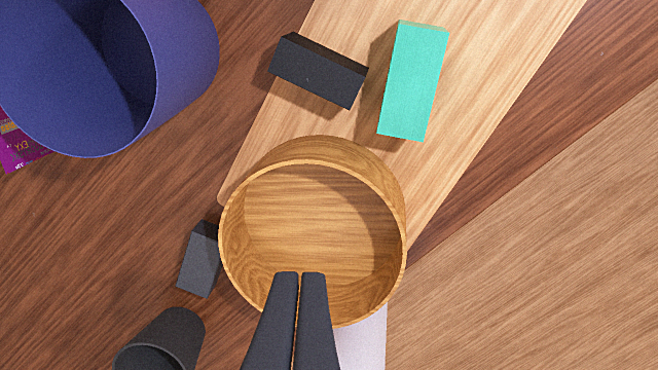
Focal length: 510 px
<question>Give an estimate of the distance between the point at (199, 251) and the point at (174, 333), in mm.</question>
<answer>100 mm</answer>
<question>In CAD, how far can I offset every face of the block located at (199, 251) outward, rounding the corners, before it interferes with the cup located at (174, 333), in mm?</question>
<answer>44 mm</answer>
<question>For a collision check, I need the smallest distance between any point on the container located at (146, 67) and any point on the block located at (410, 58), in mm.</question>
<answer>160 mm</answer>
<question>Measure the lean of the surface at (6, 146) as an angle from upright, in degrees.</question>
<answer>0°</answer>
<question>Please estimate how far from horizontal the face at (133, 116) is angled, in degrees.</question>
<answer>87°</answer>
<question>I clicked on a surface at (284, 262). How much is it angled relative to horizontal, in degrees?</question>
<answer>0°</answer>
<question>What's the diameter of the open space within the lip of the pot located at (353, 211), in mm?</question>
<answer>169 mm</answer>
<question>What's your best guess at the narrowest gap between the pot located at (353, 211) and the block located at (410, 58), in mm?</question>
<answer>35 mm</answer>
